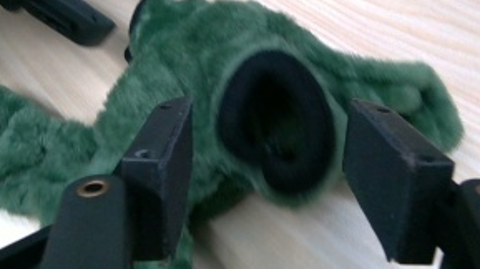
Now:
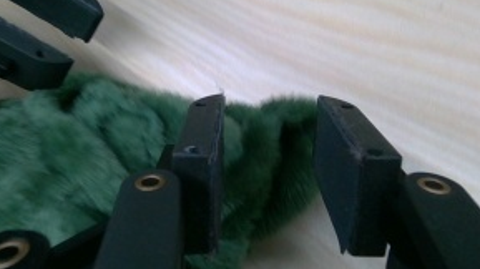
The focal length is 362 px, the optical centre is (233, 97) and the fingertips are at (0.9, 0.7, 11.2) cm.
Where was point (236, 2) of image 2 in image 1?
[339, 8]
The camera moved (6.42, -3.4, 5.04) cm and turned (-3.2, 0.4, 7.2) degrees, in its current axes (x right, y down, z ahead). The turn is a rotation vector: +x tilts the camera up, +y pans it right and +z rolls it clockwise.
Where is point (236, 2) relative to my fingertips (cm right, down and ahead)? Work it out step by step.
Same point in image 1: (339, 8)
Lens distortion: small
Without the rotation = (339, 8) rotated by (3.2, -0.4, -7.2) degrees = (325, -26)
Shift in x = 325 − 236 = 89 px
Pixels from centre = 325 − 233 = 92 px
Depth = (focal length × move right − pixels from centre × move ahead) / shift = (362 × 6.42 − 92 × 5.04) / 89 = (2324.04 − 463.68) / 89 = 1860.36 / 89 = 20.9 cm
Right of the camera = (x − centre x) × depth / focal length = (236 − 233) × 20.9 / 362 = 0.2 cm
Down from the camera = (y − centre y) × depth / focal length = (2 − 97) × 20.9 / 362 = -5.5 cm
From the fingertips = (right, down, depth) − fingertips = (0.2, -5.5, 20.9) − (0.9, 0.7, 11.2) = (-0.7, -6.2, 9.7) cm
Between the fingers? no
